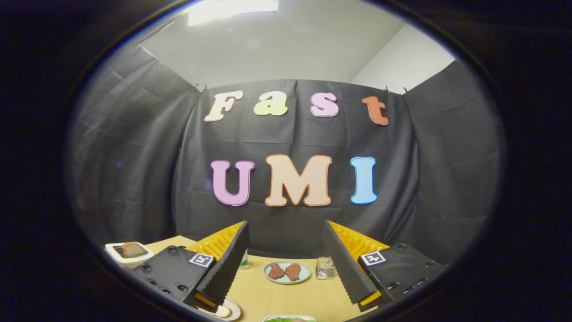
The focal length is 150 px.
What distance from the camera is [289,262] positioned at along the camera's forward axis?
552mm

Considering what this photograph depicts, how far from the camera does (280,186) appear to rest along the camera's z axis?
0.77 m

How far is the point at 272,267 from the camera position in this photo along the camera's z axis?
49.8 cm

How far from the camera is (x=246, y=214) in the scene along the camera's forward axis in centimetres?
75.3

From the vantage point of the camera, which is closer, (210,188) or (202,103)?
(210,188)

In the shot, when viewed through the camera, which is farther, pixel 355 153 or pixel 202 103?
pixel 202 103

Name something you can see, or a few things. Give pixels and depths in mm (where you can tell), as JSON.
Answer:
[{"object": "white toaster", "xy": [139, 260]}, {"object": "bread", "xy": [220, 311]}, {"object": "small plate", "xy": [287, 272], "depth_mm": 459}, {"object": "wooden table", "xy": [286, 293]}, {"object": "small clear glass holder", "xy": [325, 268]}, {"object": "leafy greens", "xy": [285, 320]}]

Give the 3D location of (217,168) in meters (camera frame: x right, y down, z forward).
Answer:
(-0.444, 0.014, 0.823)

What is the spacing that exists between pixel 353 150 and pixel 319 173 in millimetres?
266

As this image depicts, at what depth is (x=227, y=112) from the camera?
0.92 m

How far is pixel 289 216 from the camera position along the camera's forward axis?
73.8 cm

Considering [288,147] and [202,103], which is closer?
[288,147]

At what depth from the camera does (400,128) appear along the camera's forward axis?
2.689 feet

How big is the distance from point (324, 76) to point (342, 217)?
94.83 inches

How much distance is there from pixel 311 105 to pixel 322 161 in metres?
0.45

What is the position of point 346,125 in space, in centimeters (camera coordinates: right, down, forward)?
(35.3, -29.4, 83.9)

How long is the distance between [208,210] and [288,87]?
3.636 feet

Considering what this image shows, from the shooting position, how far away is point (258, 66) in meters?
1.69
